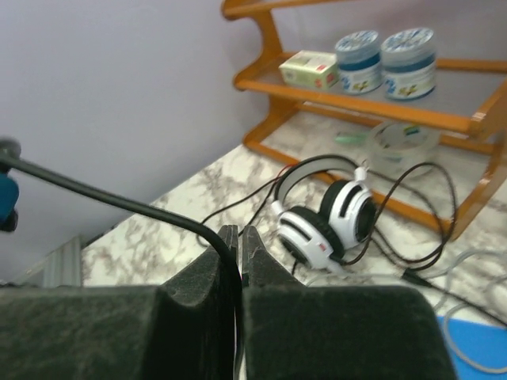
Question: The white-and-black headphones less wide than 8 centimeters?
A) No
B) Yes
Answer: A

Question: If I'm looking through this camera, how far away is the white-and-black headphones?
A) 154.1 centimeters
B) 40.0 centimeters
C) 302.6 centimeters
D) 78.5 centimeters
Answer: B

